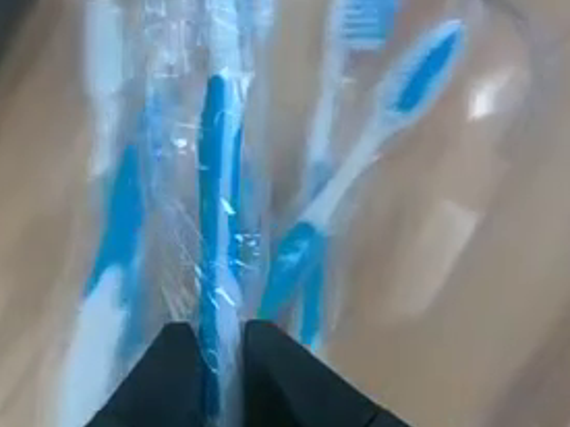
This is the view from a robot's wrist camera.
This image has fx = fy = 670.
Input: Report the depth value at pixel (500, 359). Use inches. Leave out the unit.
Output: 8.7
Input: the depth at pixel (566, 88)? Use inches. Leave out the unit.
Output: 8.8
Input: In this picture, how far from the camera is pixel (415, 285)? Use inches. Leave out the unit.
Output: 8.6
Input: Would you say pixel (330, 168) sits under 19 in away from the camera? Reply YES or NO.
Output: YES
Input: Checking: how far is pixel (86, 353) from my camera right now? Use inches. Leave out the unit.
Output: 7.3
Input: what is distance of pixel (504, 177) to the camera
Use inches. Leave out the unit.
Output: 8.7
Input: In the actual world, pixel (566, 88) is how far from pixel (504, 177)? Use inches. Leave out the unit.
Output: 1.3
